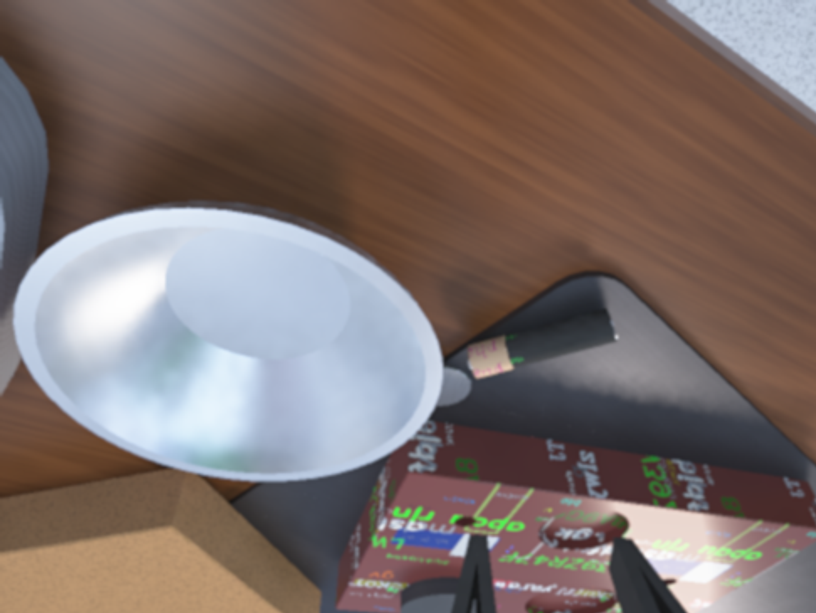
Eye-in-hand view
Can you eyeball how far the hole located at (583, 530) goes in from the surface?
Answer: 5 millimetres.
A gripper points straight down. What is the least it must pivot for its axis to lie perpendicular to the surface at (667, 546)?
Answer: 0°.
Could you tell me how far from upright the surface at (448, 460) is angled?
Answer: 0°.
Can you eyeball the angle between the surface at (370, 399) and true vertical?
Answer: 37°.
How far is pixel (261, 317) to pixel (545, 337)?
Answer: 86 millimetres.
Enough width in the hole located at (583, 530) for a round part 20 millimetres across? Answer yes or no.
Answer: Yes.
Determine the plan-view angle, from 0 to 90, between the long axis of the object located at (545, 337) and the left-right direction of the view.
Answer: 23°.
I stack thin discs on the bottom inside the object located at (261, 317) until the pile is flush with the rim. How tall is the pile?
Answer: 29 millimetres.
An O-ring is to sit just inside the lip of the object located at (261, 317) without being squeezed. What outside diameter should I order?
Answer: 96 millimetres.
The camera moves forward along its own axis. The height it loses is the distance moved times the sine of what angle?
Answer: 46°.
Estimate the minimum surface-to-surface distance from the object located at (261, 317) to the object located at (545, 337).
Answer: 20 millimetres.
